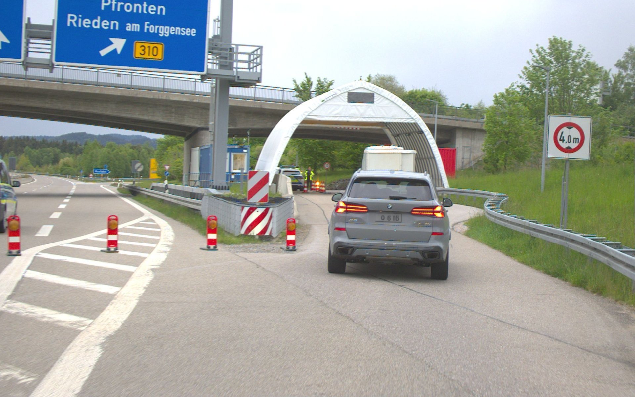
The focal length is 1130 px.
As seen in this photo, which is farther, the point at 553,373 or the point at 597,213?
the point at 597,213

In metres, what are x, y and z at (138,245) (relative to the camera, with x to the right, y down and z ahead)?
(-3.87, 1.12, 24.84)

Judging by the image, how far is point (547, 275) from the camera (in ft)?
66.3

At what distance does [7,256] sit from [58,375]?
41.0 ft

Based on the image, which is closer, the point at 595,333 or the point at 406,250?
the point at 595,333

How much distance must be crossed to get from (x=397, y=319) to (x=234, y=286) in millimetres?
3880

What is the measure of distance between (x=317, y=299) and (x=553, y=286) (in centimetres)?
537

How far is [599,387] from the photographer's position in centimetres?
891

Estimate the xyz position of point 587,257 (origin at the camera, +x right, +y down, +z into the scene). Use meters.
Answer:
(5.24, 1.21, 21.84)

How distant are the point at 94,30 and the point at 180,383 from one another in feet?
108

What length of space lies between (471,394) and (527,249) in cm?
1819

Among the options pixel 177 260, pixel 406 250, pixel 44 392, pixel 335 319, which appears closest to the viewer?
pixel 44 392

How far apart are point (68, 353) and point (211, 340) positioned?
1.48m

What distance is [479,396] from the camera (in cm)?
811

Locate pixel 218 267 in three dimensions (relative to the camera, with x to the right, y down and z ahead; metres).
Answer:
(-1.62, 1.22, 19.05)

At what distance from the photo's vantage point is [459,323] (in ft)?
41.5

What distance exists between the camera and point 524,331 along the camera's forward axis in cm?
1238

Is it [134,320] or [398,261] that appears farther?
[398,261]

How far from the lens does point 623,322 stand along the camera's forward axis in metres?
13.8

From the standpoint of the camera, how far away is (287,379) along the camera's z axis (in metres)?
8.55

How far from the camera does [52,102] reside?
7684cm

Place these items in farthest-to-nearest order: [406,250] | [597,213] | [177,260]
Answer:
[597,213]
[177,260]
[406,250]

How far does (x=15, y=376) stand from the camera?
8494mm
